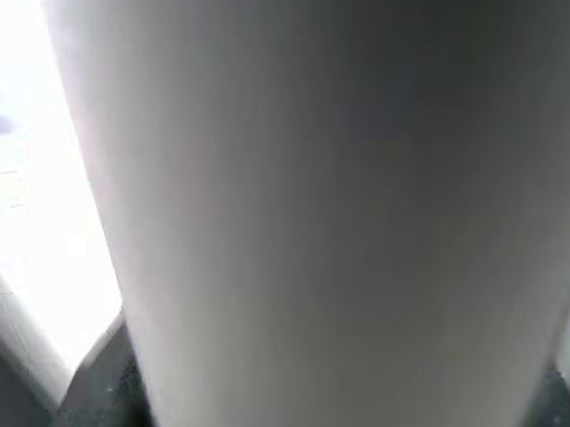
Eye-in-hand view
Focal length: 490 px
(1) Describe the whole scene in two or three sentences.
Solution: A large, smooth, blurry grey surface fills most of the view and is darker toward the top. A very bright, washed-out area is visible along the left, with dark patches in the lower corners. The main object is too close and out of focus to identify.
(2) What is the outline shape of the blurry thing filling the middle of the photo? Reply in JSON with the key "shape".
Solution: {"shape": "tapered, narrowing toward the bottom"}
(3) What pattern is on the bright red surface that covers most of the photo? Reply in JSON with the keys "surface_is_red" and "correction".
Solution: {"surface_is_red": false, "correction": "The surface covering most of the photo is grey, and no clear pattern is visible on it."}
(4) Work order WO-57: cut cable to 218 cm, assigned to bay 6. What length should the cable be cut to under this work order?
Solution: 218 cm
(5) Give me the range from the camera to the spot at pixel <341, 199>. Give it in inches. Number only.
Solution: 1.9
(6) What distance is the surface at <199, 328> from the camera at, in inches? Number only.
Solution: 2.4
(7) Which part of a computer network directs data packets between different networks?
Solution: A router
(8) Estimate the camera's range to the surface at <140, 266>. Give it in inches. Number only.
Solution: 2.4
